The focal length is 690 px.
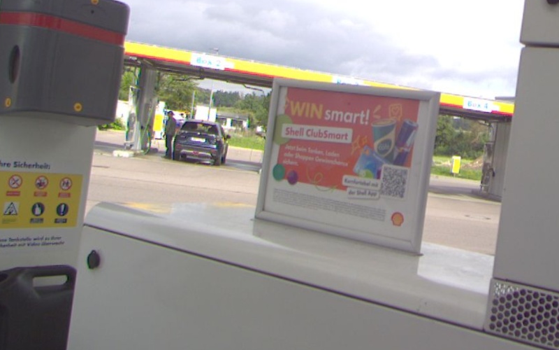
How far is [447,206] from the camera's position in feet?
72.8

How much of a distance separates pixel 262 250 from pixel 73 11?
7273 millimetres

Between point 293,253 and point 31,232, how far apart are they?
3.06 m

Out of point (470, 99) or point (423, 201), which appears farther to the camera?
point (470, 99)

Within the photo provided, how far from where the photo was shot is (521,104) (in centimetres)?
2555

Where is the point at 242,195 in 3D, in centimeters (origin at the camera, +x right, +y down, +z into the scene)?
(-84, 48, 1760)

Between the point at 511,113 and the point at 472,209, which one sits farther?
the point at 511,113

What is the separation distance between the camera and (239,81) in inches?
1203

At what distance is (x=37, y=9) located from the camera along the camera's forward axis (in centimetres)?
210

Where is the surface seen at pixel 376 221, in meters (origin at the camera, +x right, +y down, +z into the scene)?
(2.23, 1.03, 15.68)

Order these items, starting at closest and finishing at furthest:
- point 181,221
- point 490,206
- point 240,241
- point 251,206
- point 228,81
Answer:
point 240,241
point 181,221
point 251,206
point 490,206
point 228,81

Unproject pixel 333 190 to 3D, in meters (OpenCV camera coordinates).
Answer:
(1.80, 0.49, 22.41)

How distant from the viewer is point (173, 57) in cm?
2464

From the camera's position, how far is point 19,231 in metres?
8.87

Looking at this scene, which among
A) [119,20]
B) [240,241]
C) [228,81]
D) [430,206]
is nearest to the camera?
[119,20]

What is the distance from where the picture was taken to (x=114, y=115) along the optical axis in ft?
7.26

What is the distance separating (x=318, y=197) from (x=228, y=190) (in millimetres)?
2736

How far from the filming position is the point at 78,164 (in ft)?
7.86

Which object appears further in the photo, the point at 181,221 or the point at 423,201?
the point at 423,201

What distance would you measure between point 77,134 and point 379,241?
10777mm

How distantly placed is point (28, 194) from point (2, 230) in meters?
5.19

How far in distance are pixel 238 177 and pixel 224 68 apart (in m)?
4.05

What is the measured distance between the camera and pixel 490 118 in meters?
27.8
